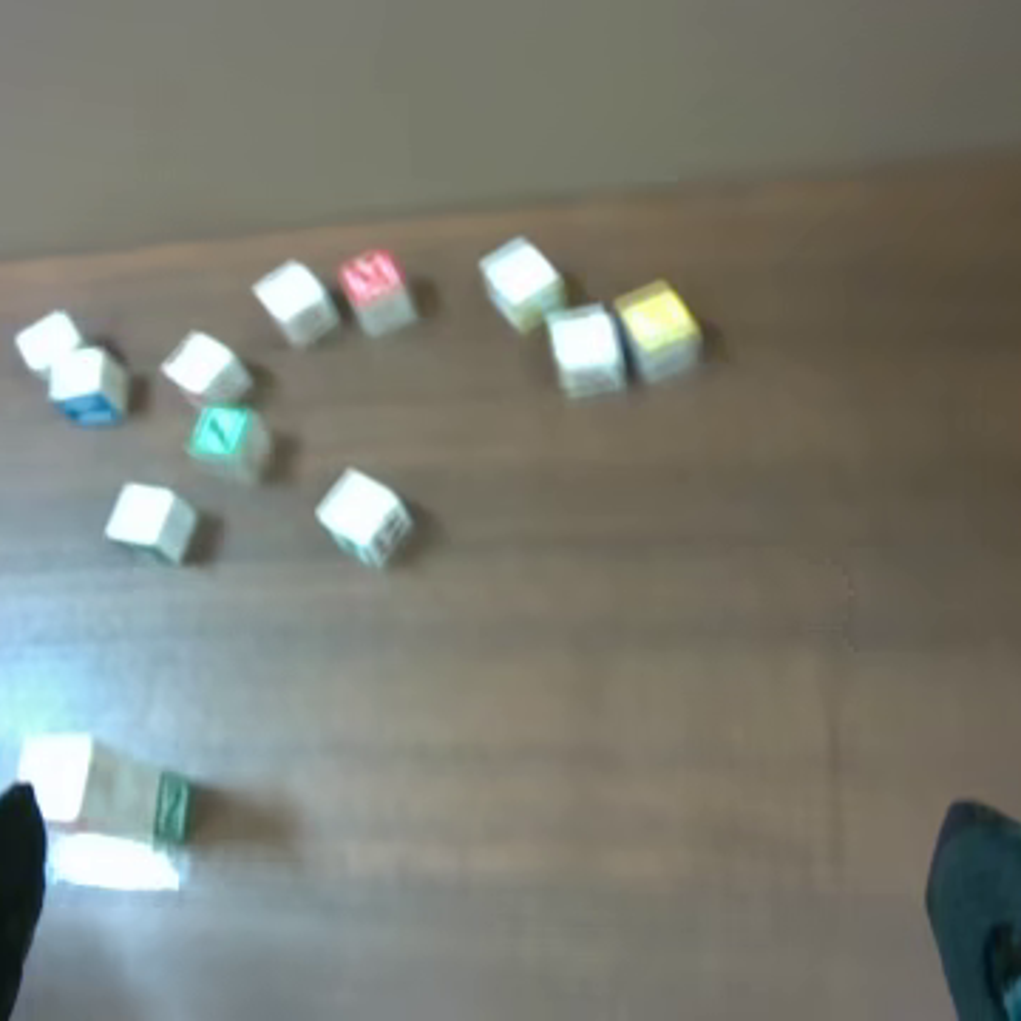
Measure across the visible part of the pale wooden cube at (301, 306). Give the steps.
Physical span ≈ 4.7 cm
Endpoints: (275, 269), (323, 336)
Span in pixels = √((323 - 275)² + (336 - 269)²) = 82 px
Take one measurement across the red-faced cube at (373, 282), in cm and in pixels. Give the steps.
Physical span ≈ 4.5 cm
Endpoints: (360, 255), (395, 326)
Span in pixels = √((395 - 360)² + (326 - 255)²) = 79 px
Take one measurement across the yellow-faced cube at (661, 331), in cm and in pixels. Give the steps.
Physical span ≈ 4.8 cm
Endpoints: (643, 287), (677, 371)
Span in pixels = √((677 - 643)² + (371 - 287)²) = 91 px
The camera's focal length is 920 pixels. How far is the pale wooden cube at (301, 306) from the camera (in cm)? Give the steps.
Distance from the camera = focal length × physical span / span in pixels = 920 × 4.7 / 82 = 52.7 cm
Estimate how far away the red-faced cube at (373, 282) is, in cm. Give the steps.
Distance from the camera = focal length × physical span / span in pixels = 920 × 4.5 / 79 = 52.4 cm
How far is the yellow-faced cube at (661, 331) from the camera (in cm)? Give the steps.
Distance from the camera = focal length × physical span / span in pixels = 920 × 4.8 / 91 = 48.5 cm
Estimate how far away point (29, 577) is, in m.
0.505
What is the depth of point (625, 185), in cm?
56.1
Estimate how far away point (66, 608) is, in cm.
49.2
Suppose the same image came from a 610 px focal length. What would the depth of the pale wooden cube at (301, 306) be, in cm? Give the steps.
Distance from the camera = focal length × physical span / span in pixels = 610 × 4.7 / 82 = 35.0 cm
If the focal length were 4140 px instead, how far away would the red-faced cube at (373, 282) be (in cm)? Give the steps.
Distance from the camera = focal length × physical span / span in pixels = 4140 × 4.5 / 79 = 235.8 cm
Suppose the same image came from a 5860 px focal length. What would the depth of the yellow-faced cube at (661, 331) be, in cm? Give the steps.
Distance from the camera = focal length × physical span / span in pixels = 5860 × 4.8 / 91 = 309.1 cm
